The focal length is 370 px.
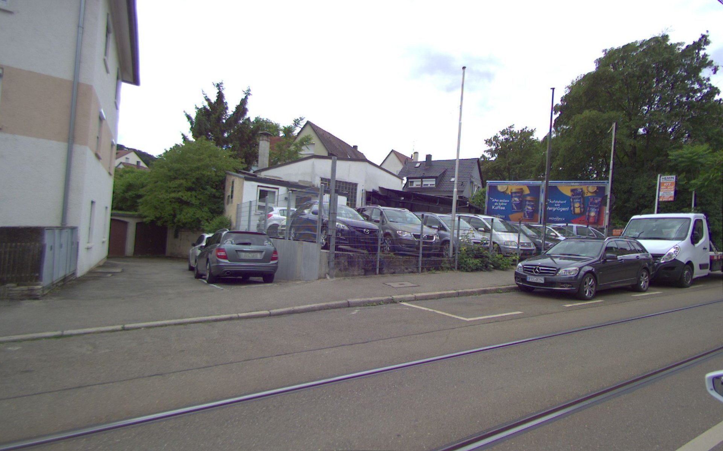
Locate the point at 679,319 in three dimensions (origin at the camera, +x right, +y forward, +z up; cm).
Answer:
(556, 644, -158)

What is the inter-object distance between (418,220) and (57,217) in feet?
32.5

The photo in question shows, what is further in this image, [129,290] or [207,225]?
[207,225]

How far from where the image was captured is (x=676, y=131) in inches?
1058

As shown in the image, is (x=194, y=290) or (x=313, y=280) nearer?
(x=194, y=290)

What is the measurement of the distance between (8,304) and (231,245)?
13.6ft

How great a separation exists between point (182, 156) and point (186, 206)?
3.30 meters

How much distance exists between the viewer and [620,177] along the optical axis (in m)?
25.1

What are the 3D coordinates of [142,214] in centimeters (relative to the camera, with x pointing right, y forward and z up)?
(-1359, 2312, 66)

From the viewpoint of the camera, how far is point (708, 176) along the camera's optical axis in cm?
2211

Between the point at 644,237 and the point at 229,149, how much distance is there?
23112mm

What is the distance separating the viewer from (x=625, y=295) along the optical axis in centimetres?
875

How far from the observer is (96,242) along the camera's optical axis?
1496cm

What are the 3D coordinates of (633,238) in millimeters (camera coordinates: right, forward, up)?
(8766, 11883, -392)

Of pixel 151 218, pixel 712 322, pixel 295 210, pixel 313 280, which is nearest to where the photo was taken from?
pixel 712 322

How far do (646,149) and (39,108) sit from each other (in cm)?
3614

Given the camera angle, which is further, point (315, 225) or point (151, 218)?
point (151, 218)

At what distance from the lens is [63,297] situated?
7.01 m

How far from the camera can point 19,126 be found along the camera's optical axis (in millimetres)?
9557

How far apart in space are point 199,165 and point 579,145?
25781mm

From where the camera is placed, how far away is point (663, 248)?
11.0m

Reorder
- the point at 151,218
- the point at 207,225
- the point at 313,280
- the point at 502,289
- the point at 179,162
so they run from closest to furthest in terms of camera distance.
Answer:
the point at 313,280 < the point at 502,289 < the point at 207,225 < the point at 179,162 < the point at 151,218

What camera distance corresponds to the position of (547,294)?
892 cm
